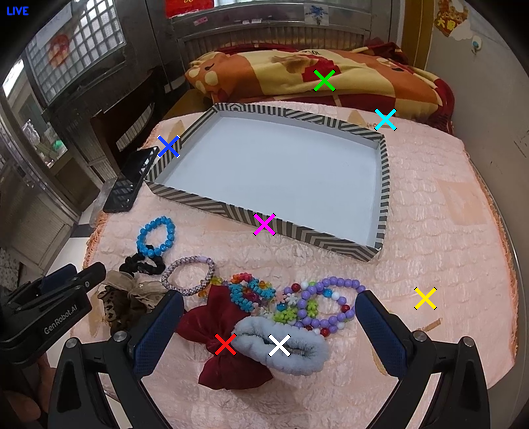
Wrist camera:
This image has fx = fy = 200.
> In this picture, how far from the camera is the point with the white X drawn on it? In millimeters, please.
152 mm
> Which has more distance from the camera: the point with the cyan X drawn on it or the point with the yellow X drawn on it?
the point with the cyan X drawn on it
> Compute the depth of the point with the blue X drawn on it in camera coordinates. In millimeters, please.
356 mm
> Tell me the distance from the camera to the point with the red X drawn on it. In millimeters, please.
164 mm
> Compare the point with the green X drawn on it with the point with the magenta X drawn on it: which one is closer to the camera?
the point with the magenta X drawn on it
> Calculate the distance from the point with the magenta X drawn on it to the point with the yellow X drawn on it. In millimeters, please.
218 mm
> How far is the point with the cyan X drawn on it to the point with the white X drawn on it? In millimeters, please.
453 mm
